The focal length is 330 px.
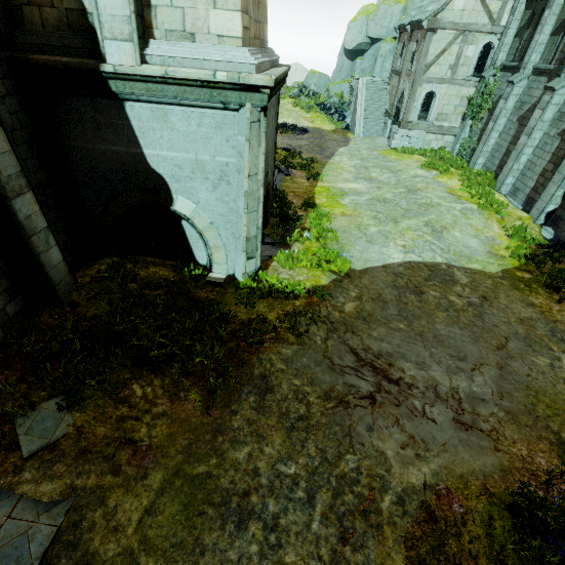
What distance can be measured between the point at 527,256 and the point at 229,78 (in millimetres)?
12075

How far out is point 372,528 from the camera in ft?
16.3

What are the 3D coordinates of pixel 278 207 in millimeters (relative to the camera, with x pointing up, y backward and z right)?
(2888, -12713, -183)

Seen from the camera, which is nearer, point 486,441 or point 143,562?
point 143,562

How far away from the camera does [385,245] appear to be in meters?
11.8

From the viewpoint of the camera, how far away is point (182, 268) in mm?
8581

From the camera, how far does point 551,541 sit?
498cm

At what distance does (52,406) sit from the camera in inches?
221

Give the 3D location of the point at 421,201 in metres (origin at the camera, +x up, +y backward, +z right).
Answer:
(3.72, -15.34, 6.39)

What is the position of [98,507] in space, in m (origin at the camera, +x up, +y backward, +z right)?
(-3.42, -4.88, -2.80)

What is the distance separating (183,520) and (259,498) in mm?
1195

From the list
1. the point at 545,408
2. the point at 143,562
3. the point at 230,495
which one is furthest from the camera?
the point at 545,408

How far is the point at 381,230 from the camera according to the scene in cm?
1251

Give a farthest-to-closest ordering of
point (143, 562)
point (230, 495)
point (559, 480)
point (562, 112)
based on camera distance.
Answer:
point (562, 112) → point (559, 480) → point (230, 495) → point (143, 562)

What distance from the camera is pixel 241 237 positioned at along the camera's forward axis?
27.4 ft

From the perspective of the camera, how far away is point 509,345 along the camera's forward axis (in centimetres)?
856

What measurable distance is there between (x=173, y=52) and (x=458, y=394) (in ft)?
29.7

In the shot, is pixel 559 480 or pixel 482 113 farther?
pixel 482 113

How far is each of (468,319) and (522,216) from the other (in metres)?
8.91

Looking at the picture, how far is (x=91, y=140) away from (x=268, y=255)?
228 inches

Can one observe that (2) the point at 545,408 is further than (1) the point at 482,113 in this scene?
No

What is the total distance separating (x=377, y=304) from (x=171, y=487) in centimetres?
670

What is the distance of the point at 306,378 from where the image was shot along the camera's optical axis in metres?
6.96
